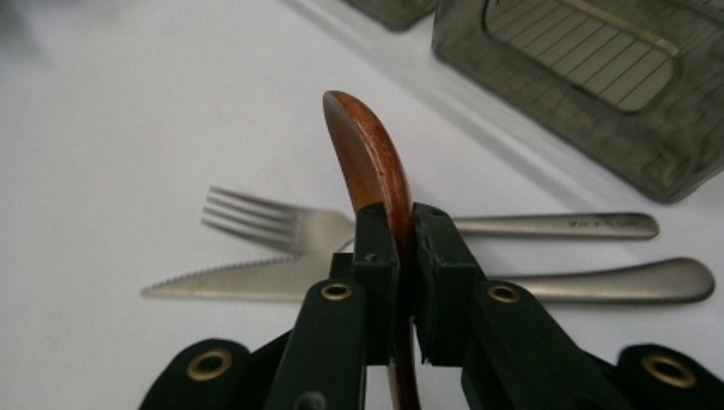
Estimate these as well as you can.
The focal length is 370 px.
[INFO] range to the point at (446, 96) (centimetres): 20.8
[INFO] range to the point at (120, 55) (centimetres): 25.3
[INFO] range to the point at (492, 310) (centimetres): 6.4
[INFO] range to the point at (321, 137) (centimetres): 20.0
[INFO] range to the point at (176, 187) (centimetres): 19.0
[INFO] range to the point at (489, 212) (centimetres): 16.9
